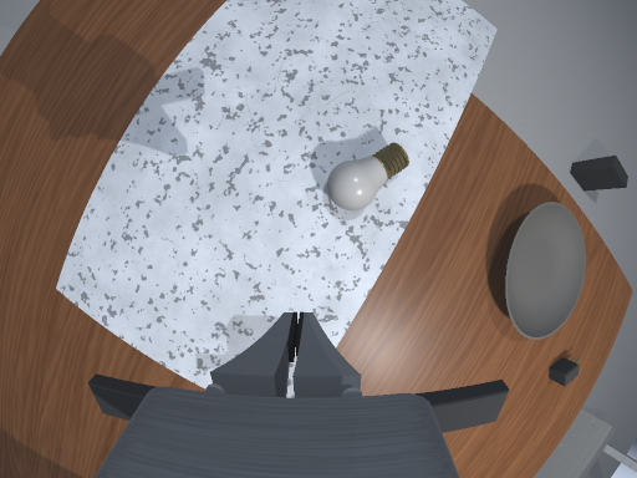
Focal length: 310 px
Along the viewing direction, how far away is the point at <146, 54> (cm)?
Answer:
23.6 cm.
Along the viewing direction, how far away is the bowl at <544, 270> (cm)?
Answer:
31.0 cm.
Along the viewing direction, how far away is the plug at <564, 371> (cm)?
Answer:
30.1 cm.
